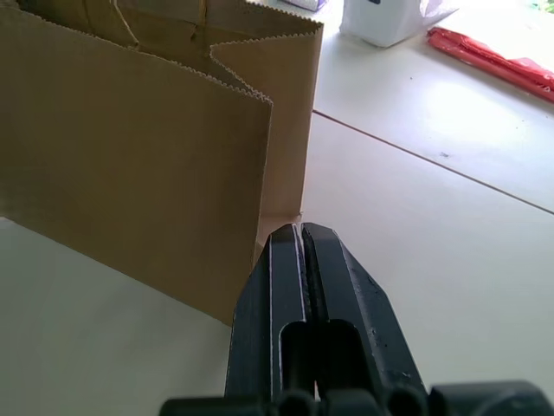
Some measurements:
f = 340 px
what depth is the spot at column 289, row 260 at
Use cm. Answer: Approx. 7.3 cm
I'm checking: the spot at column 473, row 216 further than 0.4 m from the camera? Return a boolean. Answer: False
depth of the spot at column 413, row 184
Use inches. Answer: Approx. 10.4 in
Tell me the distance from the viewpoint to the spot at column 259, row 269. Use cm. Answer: Approx. 7.3 cm
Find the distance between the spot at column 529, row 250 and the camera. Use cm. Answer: Approx. 23.5 cm
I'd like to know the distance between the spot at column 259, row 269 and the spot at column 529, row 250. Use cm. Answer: Approx. 24.3 cm
